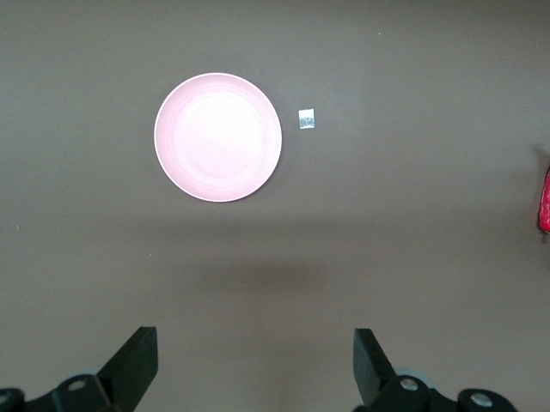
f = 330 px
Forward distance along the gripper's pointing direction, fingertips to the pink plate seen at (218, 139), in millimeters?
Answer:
389mm.
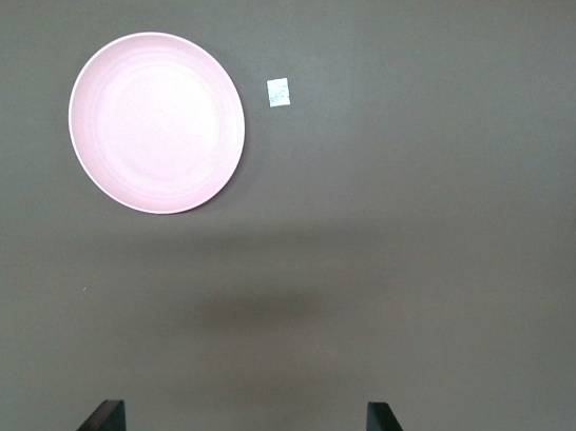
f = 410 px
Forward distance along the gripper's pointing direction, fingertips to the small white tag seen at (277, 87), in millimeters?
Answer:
340mm.
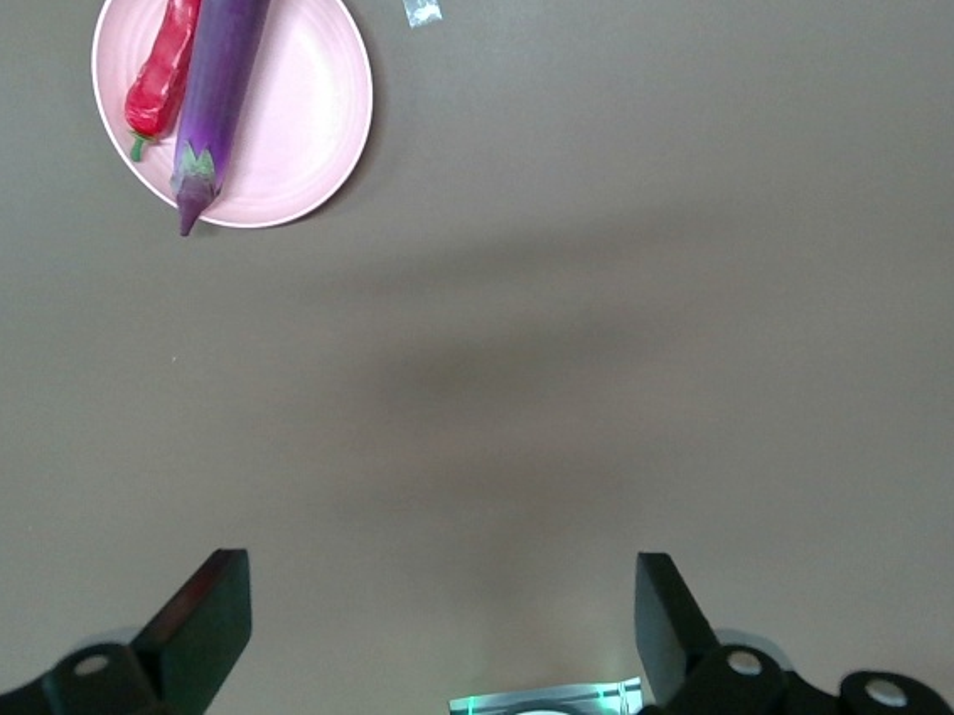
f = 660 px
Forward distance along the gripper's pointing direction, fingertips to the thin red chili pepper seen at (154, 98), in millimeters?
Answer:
316mm.
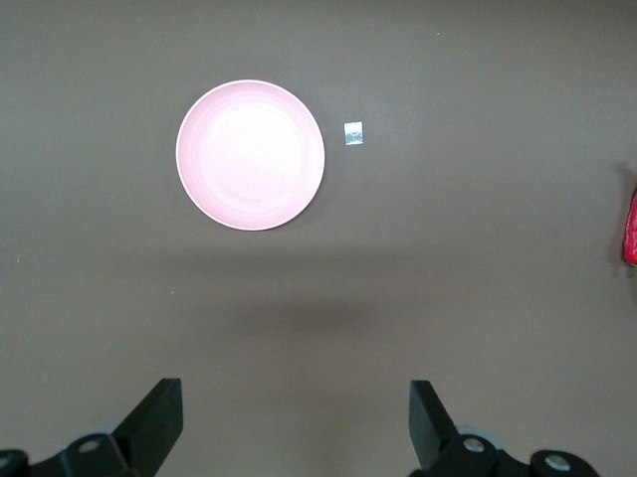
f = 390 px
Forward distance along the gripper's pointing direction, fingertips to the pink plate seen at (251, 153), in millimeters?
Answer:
386mm.
